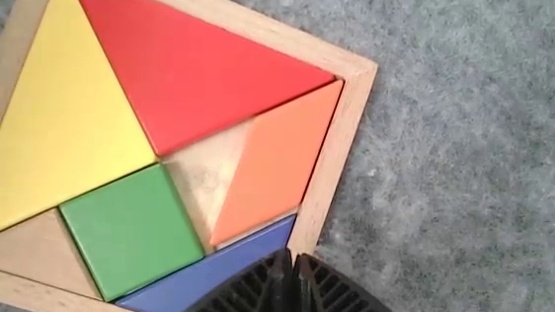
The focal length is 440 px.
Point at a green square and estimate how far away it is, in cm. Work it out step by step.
Location: (129, 228)
Opposite edges: (110, 184), (155, 279)
Size in the image = sqrt((155 - 110)**2 + (279 - 184)**2) = 105 px
Actual size ~ 3.5 cm
Distance from the camera = focal length * actual size / size in the image = 440 * 3.5 / 105 = 14.7 cm
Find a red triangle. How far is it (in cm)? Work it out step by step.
Location: (189, 66)
Opposite edges: (150, 143), (201, 20)
Size in the image = sqrt((201 - 150)**2 + (143 - 20)**2) = 133 px
Actual size ~ 4.6 cm
Distance from the camera = focal length * actual size / size in the image = 440 * 4.6 / 133 = 15.2 cm
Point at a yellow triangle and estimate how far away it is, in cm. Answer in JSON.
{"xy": [64, 134], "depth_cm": 14.6}
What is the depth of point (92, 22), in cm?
14.8
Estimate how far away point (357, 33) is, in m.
0.172
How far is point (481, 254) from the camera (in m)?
0.179
